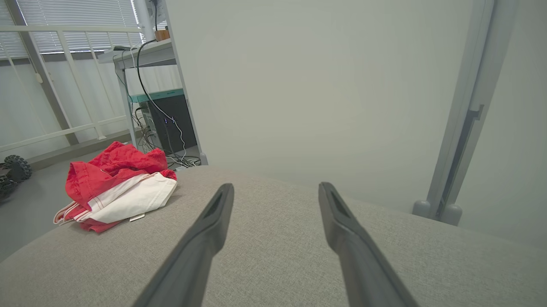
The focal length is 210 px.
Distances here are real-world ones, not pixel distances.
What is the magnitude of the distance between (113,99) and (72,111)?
36.2 cm

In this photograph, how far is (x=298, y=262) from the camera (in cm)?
26.5

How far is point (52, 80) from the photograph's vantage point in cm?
174.6

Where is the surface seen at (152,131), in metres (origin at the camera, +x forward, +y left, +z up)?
(1.669, 0.961, 0.312)

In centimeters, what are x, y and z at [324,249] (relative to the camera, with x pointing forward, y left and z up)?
(28.3, -6.9, -10.6)

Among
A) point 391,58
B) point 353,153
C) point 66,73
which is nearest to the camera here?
point 391,58

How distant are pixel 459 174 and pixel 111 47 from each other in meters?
2.761

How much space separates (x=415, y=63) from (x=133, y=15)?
8.894 feet

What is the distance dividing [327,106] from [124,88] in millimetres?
1567

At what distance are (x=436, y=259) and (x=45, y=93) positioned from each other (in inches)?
108.45

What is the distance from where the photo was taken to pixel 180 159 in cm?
161.7

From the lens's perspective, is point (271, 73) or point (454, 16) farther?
point (271, 73)

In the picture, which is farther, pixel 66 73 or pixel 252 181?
pixel 66 73

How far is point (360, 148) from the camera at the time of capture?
2.059 feet

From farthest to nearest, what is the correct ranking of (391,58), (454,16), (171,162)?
(171,162)
(391,58)
(454,16)

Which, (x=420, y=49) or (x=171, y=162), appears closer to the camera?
(x=420, y=49)

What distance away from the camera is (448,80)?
1.483 feet

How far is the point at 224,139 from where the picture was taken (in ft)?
3.148

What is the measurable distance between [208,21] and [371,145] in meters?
0.709

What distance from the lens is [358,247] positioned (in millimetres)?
70

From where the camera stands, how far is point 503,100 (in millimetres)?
416

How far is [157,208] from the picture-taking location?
0.406m

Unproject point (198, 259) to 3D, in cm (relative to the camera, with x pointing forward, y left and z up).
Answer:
(6.8, 2.4, -2.9)
